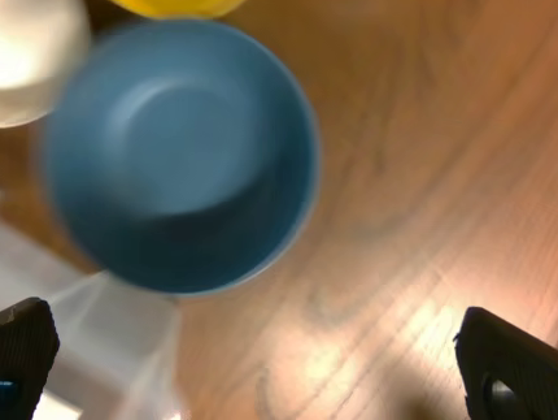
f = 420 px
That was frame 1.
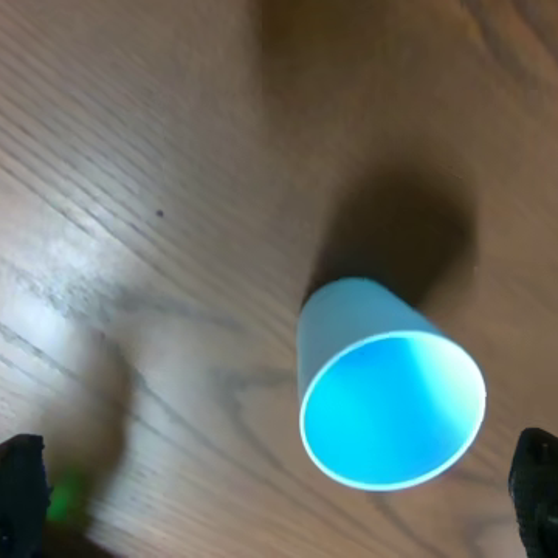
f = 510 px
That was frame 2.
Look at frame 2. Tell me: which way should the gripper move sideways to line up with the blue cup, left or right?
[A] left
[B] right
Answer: [B] right
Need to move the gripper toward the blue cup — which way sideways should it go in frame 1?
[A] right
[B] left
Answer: [B] left
